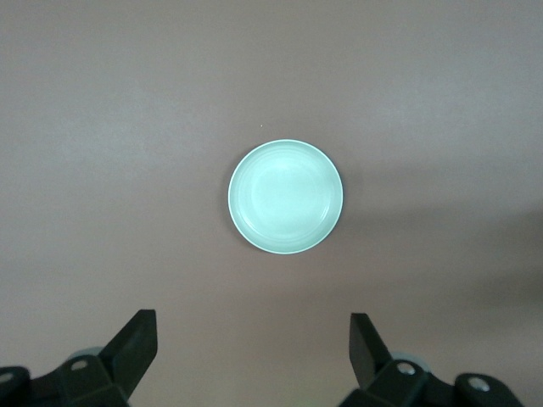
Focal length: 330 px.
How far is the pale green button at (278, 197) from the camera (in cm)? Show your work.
True span ≈ 17.9 cm
Endpoints: (228, 197), (342, 197)
Apparent span = 342 - 228 = 114 px
Depth = focal length · true span / apparent span = 330 · 17.9 / 114 = 51.8 cm
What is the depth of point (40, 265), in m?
0.55
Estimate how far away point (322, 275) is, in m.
0.56
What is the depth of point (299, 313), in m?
0.56
